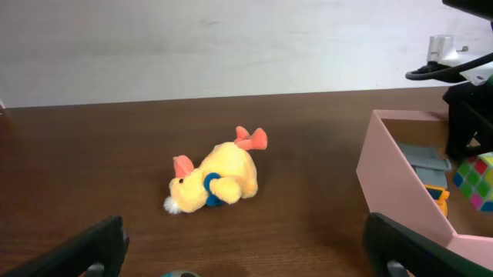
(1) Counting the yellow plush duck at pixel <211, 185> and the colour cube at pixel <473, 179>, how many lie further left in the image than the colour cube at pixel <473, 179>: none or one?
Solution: one
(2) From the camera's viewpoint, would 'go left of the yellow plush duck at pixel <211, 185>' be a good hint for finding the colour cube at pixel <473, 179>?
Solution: no
